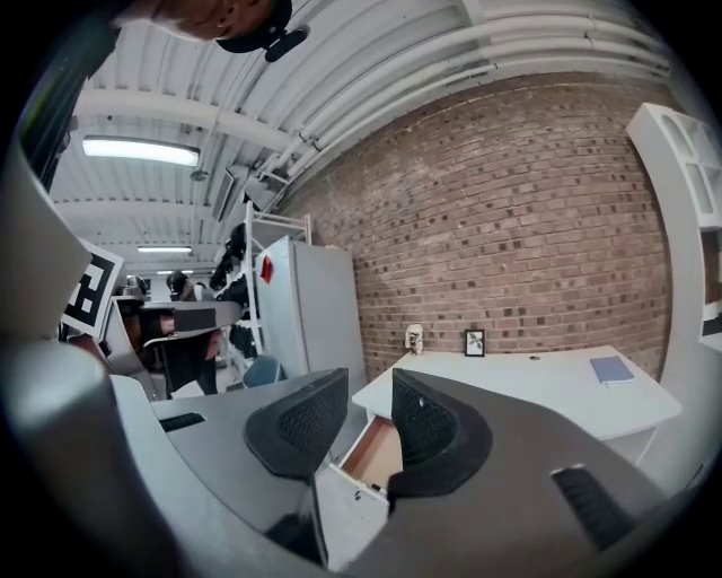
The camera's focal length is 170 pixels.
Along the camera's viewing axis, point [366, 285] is 127.2cm out.
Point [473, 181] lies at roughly 78.6cm from the camera.
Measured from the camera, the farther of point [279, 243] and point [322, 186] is point [322, 186].
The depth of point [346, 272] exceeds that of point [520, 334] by 48.8cm.
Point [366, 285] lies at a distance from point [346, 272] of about 18.1cm.
